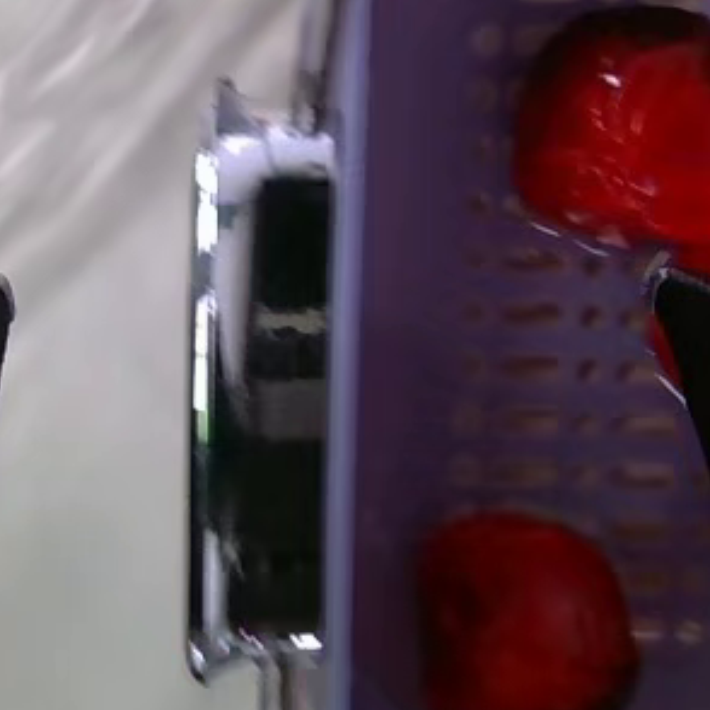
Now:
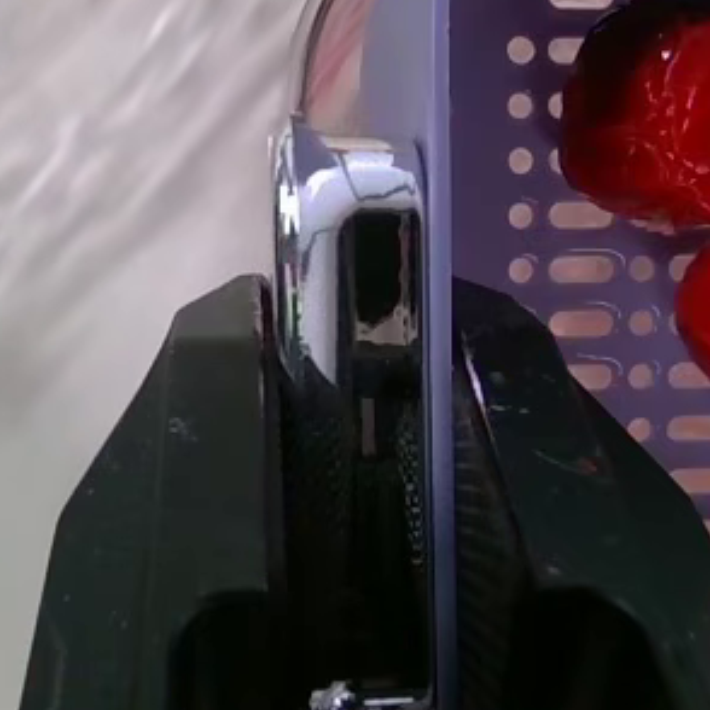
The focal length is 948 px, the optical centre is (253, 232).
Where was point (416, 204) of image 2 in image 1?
moved
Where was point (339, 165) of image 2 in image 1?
moved
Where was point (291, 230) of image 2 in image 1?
moved
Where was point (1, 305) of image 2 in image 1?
out of view
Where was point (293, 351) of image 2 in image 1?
on the gripper
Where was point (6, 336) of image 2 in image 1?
out of view
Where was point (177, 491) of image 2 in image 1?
on the gripper
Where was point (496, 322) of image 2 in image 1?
on the gripper
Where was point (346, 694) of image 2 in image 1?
on the gripper
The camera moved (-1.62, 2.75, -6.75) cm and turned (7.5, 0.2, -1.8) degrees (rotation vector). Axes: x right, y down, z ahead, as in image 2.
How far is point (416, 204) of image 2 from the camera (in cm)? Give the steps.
In image 1: it moved, so can't triangulate
Depth by eye ≈ 7.0 cm
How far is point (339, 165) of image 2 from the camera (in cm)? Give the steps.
In image 1: it moved, so can't triangulate
Depth by eye ≈ 7.1 cm
